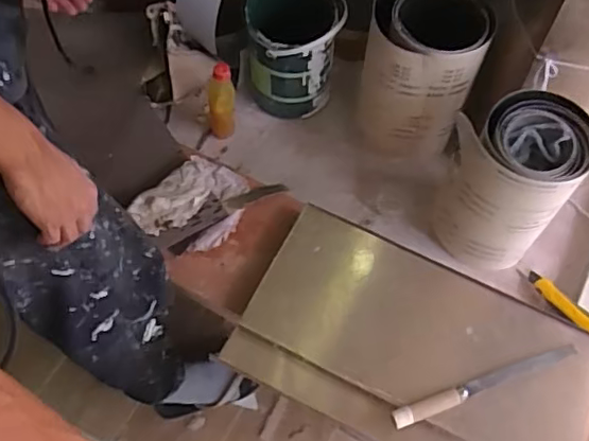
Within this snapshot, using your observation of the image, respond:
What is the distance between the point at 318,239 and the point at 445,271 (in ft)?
0.718

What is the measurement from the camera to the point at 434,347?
971 mm

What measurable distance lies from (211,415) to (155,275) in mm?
489

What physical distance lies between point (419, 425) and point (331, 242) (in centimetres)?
32.3

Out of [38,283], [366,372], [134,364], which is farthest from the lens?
[134,364]

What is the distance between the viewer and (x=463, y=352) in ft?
3.144

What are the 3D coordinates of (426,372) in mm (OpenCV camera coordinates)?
(207, 239, 957)

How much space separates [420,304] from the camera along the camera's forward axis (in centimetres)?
100.0

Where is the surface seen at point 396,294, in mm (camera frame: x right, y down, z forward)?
(169, 122, 1010)

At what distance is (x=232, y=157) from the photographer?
4.056 ft

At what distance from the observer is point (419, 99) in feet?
3.564

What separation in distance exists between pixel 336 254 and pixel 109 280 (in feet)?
1.189

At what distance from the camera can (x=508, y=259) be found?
111.2cm

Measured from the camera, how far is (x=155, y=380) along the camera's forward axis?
1.155m

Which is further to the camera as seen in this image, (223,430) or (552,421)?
(223,430)

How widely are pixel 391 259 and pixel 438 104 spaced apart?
302 mm

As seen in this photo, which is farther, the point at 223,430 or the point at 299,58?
the point at 223,430

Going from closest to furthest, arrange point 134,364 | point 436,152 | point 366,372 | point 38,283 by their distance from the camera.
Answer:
1. point 38,283
2. point 366,372
3. point 134,364
4. point 436,152

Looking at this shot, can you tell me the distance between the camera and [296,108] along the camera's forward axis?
4.112 ft

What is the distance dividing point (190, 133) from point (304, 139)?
248 millimetres

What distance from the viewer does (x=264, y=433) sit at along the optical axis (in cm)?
130.8

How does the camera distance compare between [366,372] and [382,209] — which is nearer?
[366,372]

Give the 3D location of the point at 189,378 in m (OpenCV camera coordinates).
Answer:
(-0.220, 0.333, 1.302)
